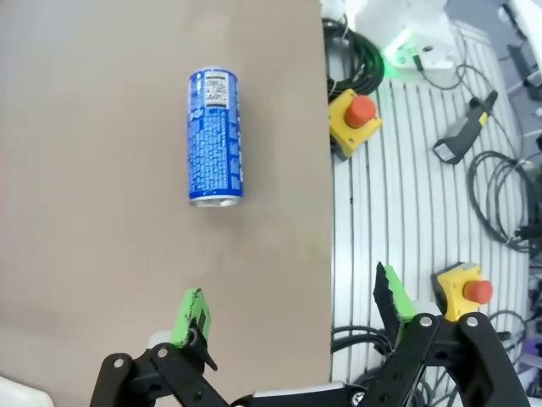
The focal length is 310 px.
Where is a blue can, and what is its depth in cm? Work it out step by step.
Location: (215, 158)
Opposite edges: (187, 138), (240, 136)
Size in pixels = sqrt((240 - 187)^2 + (138 - 136)^2) = 53 px
True size: about 5.0 cm
Depth = focal length * true size / size in pixels = 310 * 5.0 / 53 = 29.2 cm
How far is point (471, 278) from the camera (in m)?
0.41
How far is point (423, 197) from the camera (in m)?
0.48
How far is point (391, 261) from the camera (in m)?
0.46
